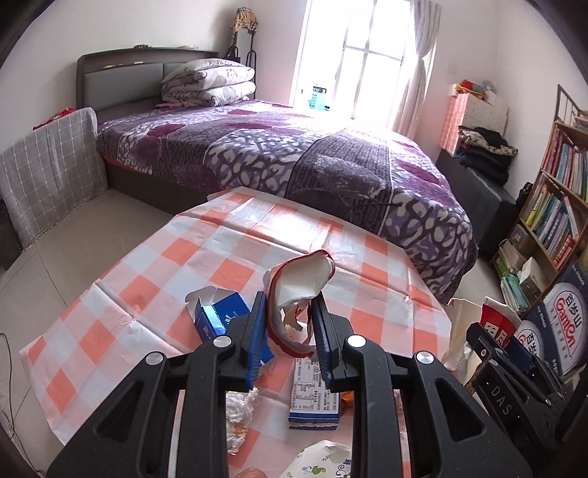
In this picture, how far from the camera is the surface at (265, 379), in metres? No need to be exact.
Roughly 0.24 metres.
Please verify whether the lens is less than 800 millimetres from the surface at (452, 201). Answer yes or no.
yes
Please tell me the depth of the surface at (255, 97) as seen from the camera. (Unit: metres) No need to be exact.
The camera is 2.31 metres from the surface at (255, 97).
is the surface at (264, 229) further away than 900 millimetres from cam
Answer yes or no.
no
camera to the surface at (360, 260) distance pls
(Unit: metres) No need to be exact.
The camera is 0.42 metres from the surface at (360, 260).
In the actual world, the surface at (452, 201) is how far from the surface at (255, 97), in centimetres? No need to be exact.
It comes to 256 centimetres.
